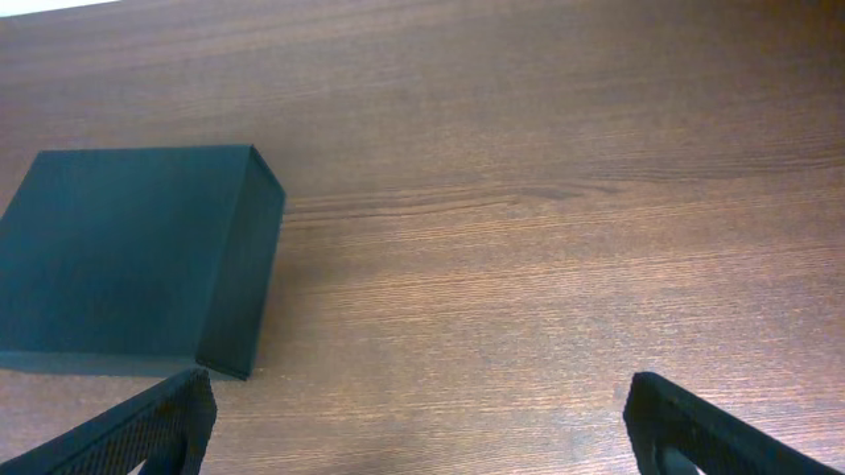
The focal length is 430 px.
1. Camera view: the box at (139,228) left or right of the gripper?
Left.
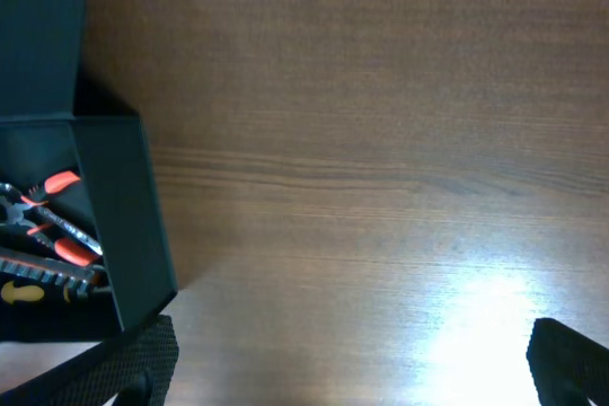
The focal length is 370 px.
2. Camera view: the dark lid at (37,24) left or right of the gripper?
Left.
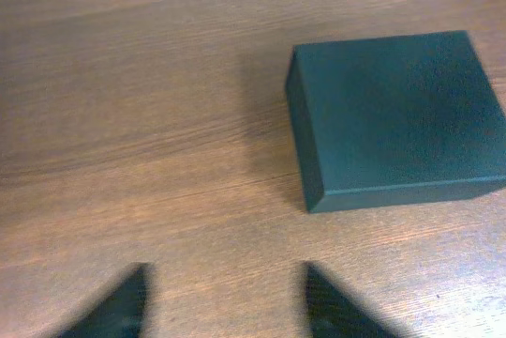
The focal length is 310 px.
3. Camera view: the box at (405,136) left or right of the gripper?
Right.
